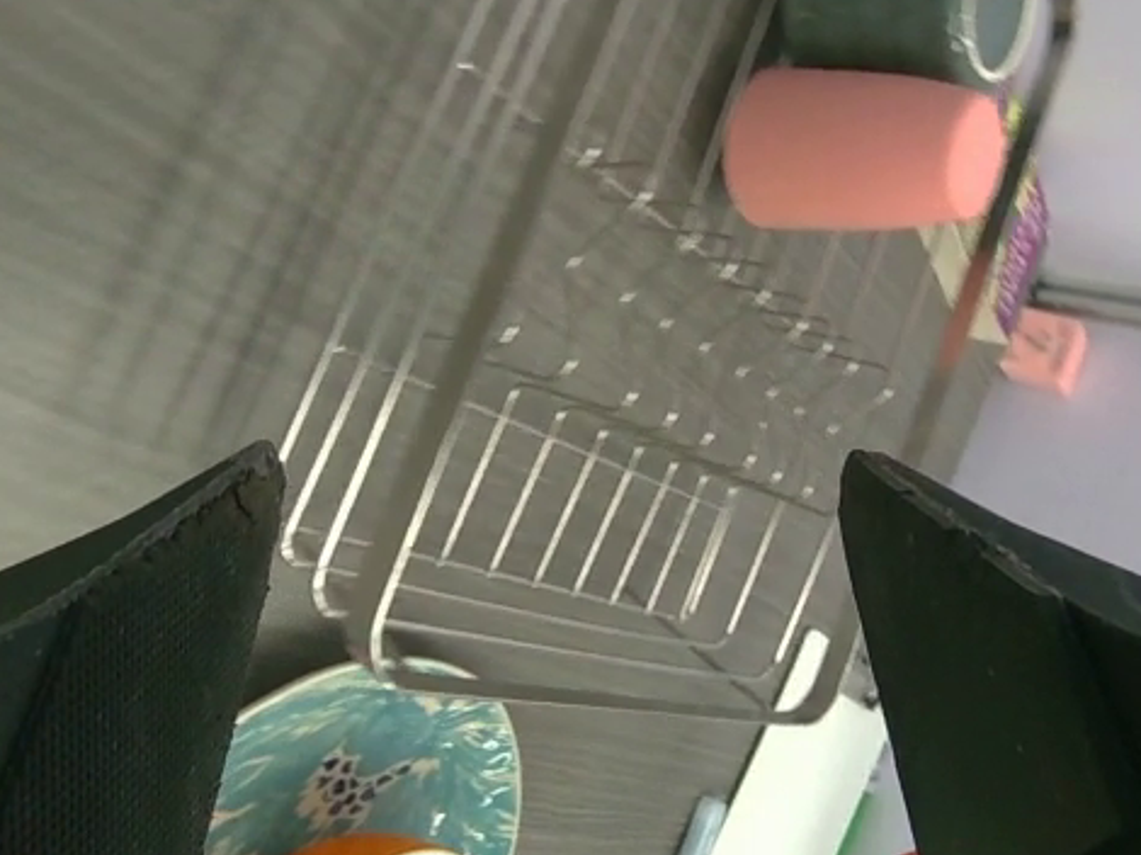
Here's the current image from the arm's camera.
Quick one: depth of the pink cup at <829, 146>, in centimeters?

41.5 centimeters

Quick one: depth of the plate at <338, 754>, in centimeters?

37.8 centimeters

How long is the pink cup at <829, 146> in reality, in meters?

0.121 meters

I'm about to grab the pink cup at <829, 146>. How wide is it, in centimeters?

6.8 centimeters

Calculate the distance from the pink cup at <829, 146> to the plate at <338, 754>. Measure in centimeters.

32.5 centimeters

